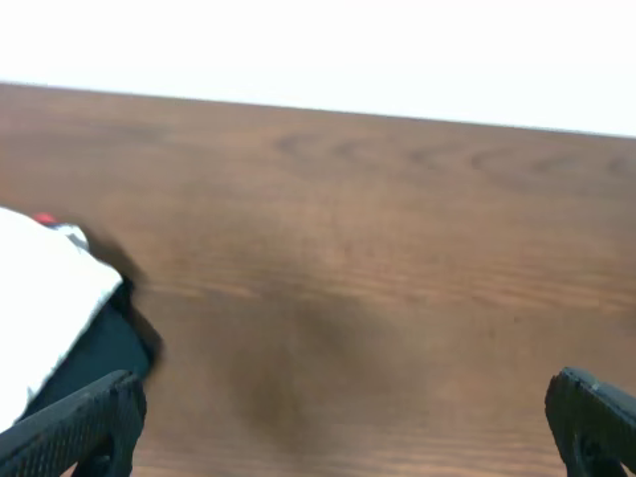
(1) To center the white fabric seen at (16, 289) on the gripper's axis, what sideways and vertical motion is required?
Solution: Left 254 millimeters / down 106 millimeters.
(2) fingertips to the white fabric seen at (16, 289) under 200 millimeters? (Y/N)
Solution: N.
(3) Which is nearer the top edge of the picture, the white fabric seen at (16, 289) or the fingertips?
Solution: The white fabric seen at (16, 289).
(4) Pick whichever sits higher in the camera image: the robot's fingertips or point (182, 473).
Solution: The robot's fingertips.
